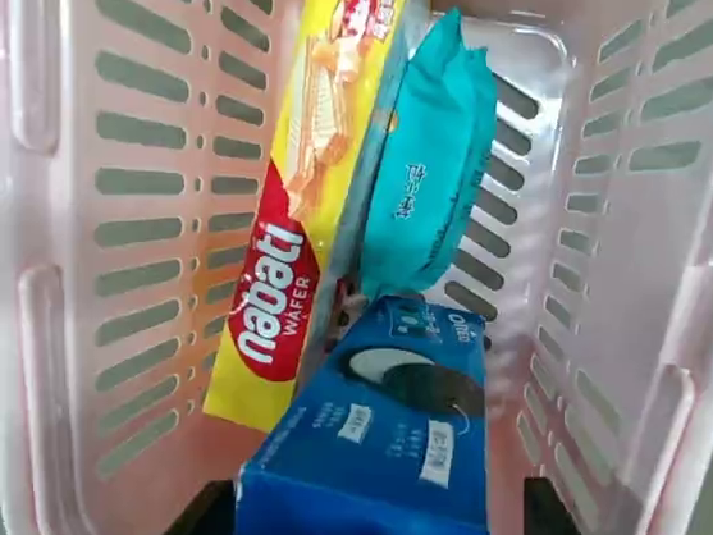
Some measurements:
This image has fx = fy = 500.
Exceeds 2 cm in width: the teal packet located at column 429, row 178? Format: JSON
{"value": true}
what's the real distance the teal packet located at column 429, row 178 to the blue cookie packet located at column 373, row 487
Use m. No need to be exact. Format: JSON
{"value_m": 0.14}
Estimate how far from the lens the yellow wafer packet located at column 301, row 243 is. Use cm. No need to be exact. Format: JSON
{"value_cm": 18}
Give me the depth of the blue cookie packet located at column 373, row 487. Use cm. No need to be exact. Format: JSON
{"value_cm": 12}
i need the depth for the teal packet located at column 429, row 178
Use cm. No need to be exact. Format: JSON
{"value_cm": 22}
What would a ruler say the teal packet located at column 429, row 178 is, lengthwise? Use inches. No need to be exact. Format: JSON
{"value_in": 4}
